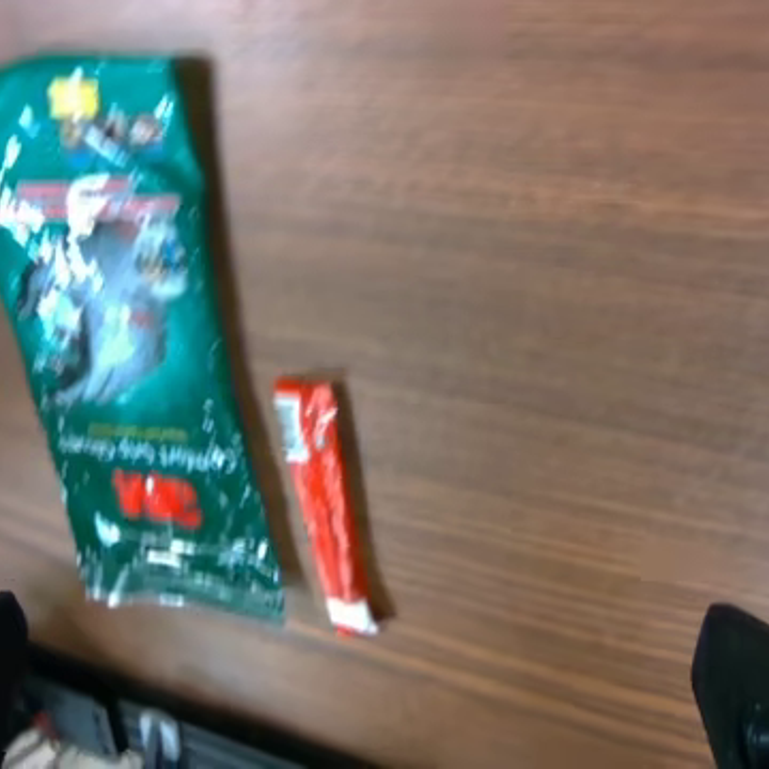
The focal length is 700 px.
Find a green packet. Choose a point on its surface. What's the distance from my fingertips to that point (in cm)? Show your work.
Where the fingertips would meet: at (359, 636), depth ≈ 9.5 cm
Green packet: at (71, 135), depth ≈ 29.6 cm
Forward = object depth - fingertip depth = 29.6 - 9.5 = 20.1 cm
Right of the fingertips ≈ -12.4 cm
Down from the fingertips ≈ -14.1 cm
Straight-line distance = sqrt(forward^2 + right^2 + down^2) = sqrt(20.1^2 + (-12.4)^2 + (-14.1)^2) = 27.5 cm
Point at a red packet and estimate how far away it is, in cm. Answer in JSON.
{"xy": [304, 398], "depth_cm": 32.5}
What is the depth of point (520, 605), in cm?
33.9
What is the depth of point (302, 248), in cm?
29.8
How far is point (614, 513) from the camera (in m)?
0.299
